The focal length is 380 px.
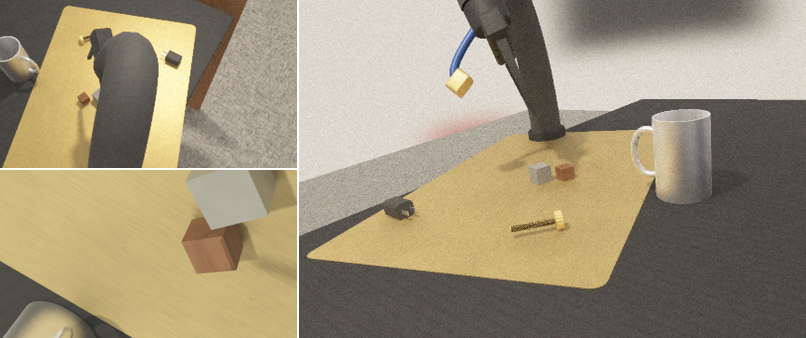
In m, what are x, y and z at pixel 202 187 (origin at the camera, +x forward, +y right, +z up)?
(0.168, 0.024, 0.029)

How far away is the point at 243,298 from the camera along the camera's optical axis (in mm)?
245

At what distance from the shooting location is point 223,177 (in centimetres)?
16.1

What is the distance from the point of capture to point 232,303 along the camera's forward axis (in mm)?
252

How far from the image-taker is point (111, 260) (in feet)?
0.876

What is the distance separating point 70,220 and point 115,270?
0.048 metres

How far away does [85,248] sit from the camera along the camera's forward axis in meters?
0.268

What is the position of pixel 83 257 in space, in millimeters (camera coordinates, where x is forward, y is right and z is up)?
(275, -47, -3)

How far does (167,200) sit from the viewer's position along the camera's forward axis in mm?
215

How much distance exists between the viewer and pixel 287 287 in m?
0.226

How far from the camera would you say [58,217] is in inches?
10.11

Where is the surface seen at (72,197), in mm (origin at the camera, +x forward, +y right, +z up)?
(240, -48, 35)

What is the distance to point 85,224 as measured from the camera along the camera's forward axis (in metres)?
0.252

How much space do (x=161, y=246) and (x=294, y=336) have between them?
0.108 meters

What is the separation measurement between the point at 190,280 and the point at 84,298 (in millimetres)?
101
